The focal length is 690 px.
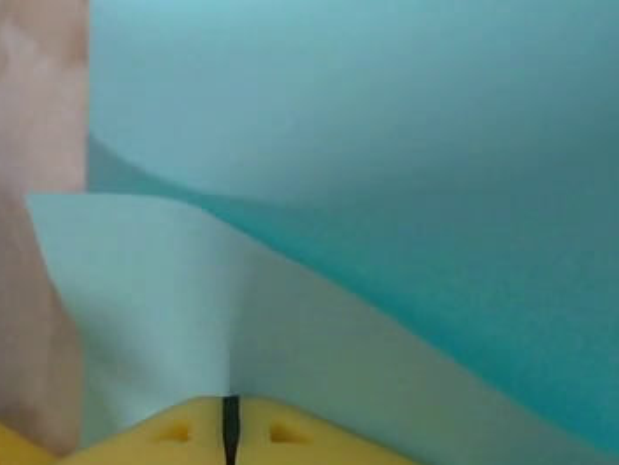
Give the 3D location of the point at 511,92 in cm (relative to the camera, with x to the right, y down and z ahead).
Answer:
(1.9, -1.4, 6.8)

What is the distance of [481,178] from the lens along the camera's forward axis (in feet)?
0.234

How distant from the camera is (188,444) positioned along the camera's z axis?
78 millimetres

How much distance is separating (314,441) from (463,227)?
2.9 cm

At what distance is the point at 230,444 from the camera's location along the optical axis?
0.257 feet

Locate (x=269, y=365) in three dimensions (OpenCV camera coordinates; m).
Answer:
(-0.005, 0.017, 0.090)

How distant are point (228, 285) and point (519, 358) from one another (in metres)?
0.037

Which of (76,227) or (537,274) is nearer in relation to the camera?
(537,274)

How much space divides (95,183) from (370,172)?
0.159 feet

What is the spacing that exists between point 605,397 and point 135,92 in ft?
0.224

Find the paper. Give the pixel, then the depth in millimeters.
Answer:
[441, 62], 71 millimeters

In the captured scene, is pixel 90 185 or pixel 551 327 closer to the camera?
pixel 551 327

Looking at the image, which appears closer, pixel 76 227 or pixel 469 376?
pixel 469 376

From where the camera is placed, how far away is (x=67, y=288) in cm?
11.4

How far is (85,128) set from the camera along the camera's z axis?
0.340 ft

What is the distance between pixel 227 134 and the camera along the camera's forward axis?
0.289 feet

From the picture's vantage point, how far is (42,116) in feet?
0.357

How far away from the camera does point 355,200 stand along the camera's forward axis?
80mm
